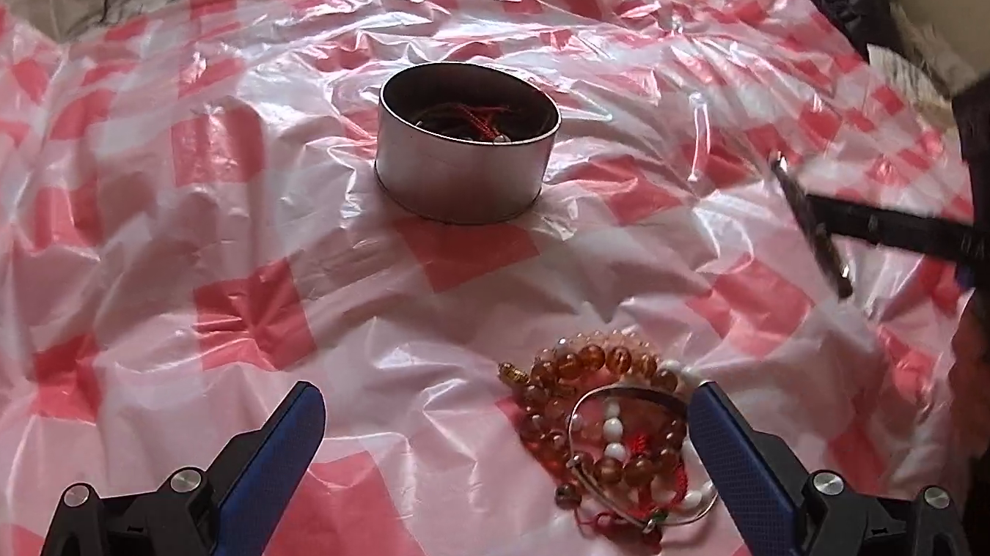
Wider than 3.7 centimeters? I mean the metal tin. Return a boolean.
True

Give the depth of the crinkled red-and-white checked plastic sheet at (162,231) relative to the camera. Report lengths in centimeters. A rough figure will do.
Approximately 17 centimeters

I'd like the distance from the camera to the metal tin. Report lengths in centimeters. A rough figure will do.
Approximately 21 centimeters

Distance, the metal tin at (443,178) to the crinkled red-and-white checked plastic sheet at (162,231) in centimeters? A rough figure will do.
Approximately 14 centimeters

